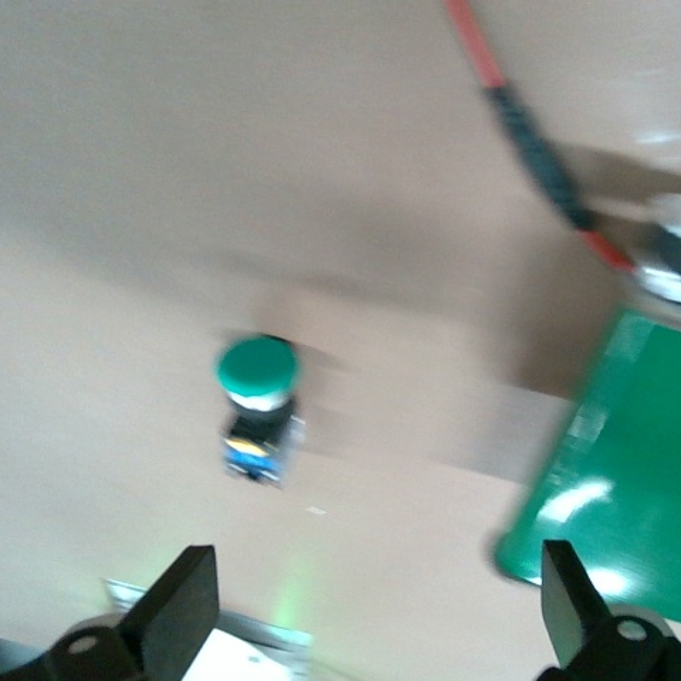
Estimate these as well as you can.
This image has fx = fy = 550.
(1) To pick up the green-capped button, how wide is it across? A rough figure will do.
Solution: Approximately 36 mm
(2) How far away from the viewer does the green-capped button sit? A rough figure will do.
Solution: Approximately 258 mm
